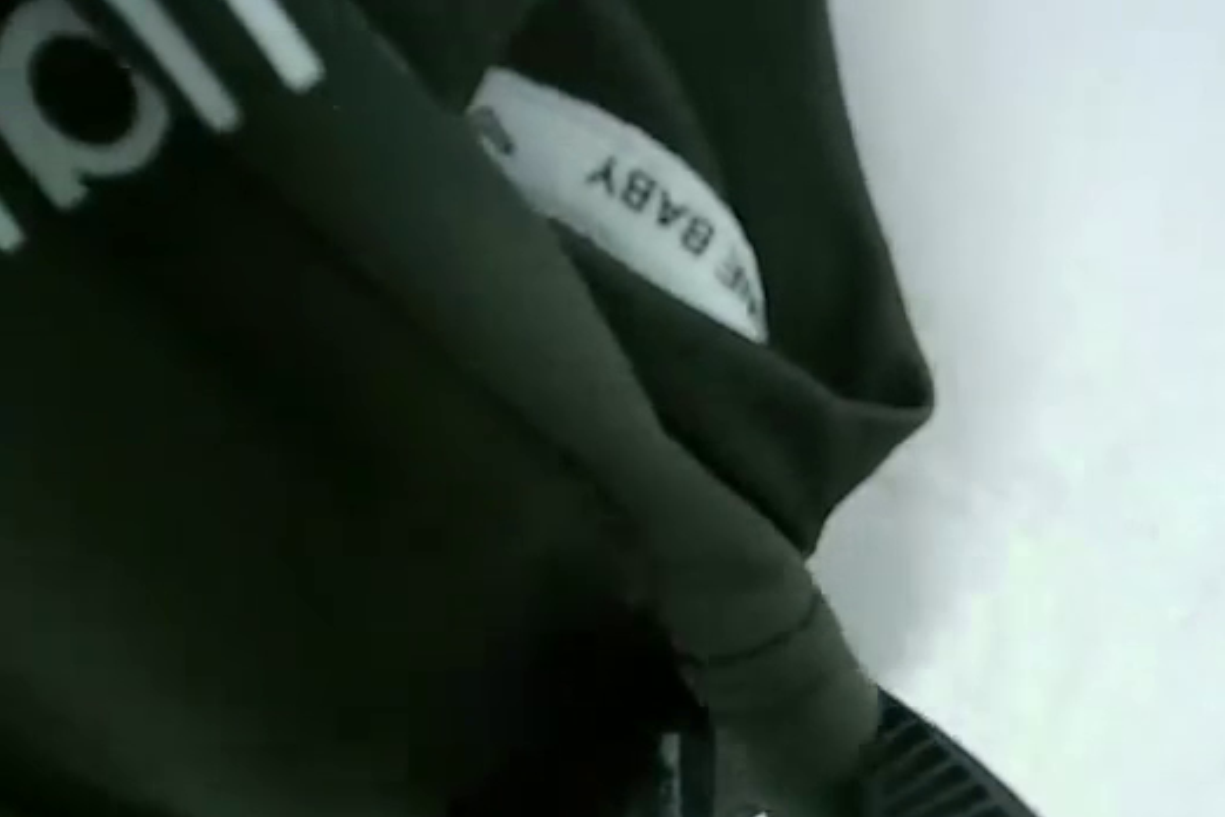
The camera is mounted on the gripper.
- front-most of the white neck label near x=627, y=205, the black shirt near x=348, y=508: the white neck label
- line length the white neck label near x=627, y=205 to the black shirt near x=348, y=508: 4.6 centimetres
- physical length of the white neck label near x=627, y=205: 2.8 centimetres
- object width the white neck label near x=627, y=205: 1.0 centimetres
